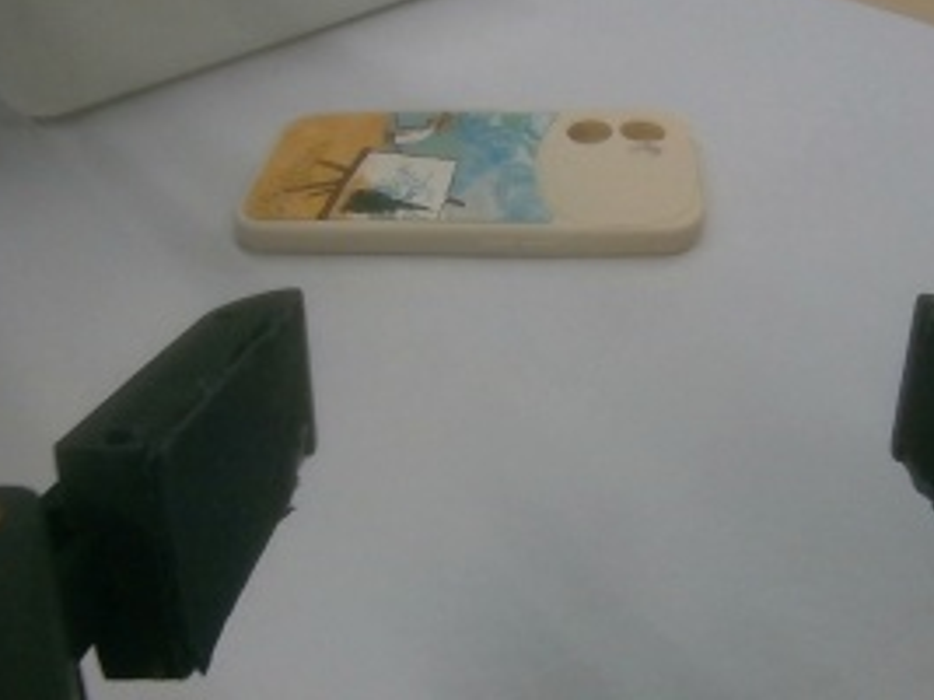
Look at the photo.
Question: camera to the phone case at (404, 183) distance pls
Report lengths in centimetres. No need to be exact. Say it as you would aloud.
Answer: twenty-eight centimetres

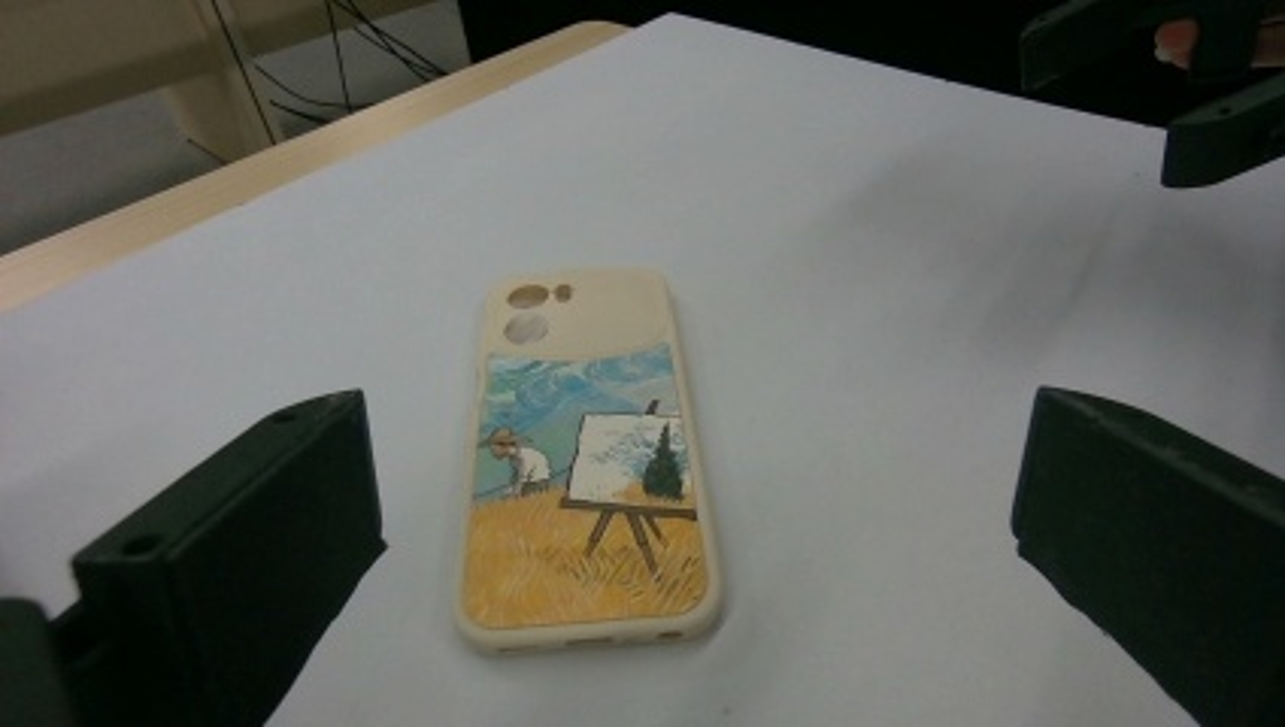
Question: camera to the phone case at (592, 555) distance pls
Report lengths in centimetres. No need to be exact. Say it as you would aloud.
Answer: nineteen centimetres

